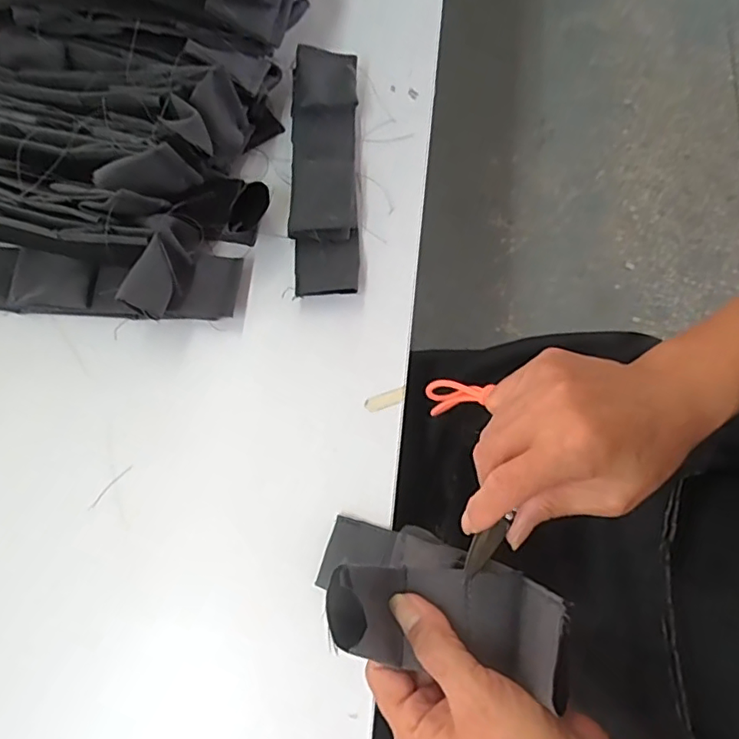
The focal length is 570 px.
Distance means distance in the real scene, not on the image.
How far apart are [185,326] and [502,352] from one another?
25.4 centimetres

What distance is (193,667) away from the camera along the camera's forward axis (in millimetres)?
322

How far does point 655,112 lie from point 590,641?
1.435m

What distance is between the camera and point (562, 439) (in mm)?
238

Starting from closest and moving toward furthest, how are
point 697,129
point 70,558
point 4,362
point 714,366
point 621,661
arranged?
point 714,366
point 621,661
point 70,558
point 4,362
point 697,129

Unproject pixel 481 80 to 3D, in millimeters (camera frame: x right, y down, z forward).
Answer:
(281, -722, 1416)

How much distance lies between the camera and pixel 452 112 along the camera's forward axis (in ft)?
4.600

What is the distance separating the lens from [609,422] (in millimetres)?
242

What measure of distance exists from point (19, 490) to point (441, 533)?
29.9 cm

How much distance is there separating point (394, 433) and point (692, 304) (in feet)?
3.708

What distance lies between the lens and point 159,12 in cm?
38.4

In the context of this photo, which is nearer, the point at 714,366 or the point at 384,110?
the point at 714,366

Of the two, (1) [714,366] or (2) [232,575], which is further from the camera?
(2) [232,575]

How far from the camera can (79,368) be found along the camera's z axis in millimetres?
378

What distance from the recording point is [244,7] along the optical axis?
37.9cm

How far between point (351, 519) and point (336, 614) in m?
0.103

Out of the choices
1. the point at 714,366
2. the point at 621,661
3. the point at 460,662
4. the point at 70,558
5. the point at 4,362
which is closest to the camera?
the point at 460,662

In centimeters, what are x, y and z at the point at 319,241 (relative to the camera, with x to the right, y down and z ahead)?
(-3.5, -8.9, 39.6)

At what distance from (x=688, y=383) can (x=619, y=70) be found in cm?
144.9

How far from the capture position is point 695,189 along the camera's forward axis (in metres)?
1.305

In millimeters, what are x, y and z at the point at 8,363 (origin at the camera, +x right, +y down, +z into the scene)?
(-243, -4, 380)

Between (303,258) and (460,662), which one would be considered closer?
(460,662)

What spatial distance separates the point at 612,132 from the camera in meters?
1.397
